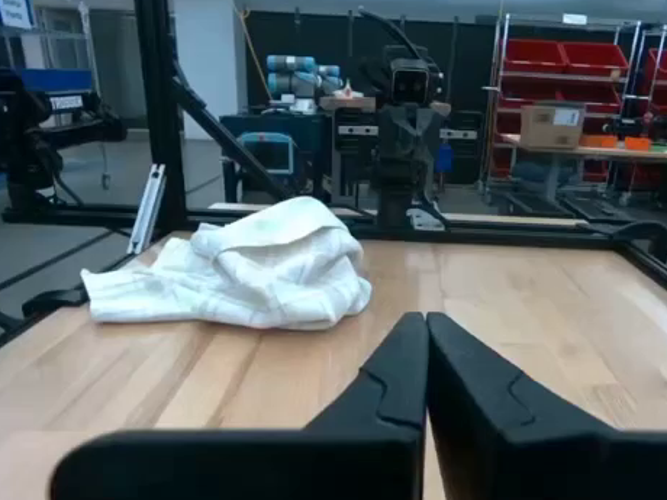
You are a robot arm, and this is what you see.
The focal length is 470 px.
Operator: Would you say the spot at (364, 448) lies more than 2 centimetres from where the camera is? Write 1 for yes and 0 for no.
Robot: 1
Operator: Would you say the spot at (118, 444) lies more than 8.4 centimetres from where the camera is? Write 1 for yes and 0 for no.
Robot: 0
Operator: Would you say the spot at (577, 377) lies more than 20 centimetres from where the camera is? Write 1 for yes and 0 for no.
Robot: 1
